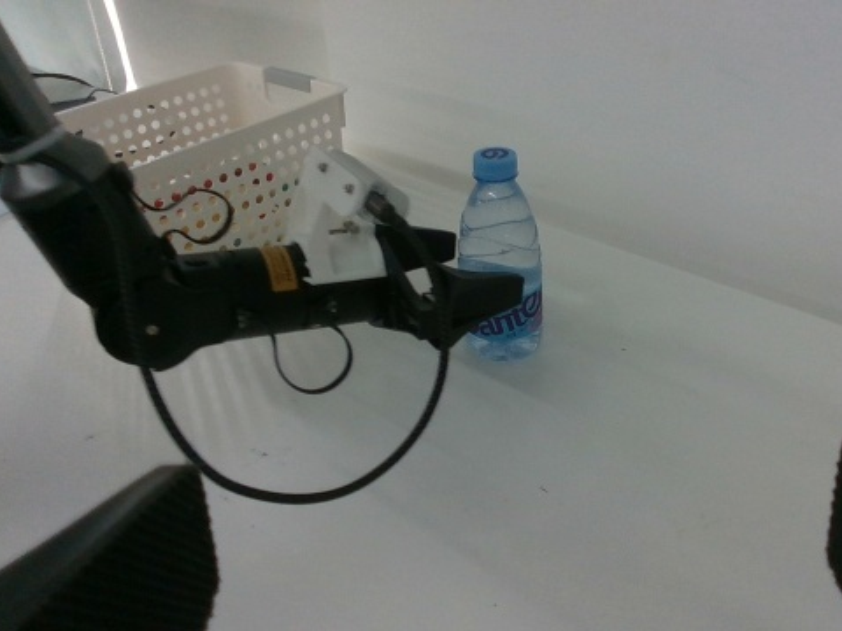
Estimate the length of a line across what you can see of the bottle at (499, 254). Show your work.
True size ≈ 16.7 cm
Edge pixels: (499, 148), (499, 360)
Size in the image = 360 - 148 = 212 px
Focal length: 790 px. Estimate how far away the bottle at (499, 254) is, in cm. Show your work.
Distance from the camera = focal length · true size / size in the image = 790 · 16.7 / 212 = 62.2 cm
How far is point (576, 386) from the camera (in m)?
0.606
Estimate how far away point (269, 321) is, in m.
0.472
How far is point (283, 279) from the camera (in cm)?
47.0
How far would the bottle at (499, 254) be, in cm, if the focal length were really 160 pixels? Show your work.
Distance from the camera = focal length · true size / size in the image = 160 · 16.7 / 212 = 12.6 cm
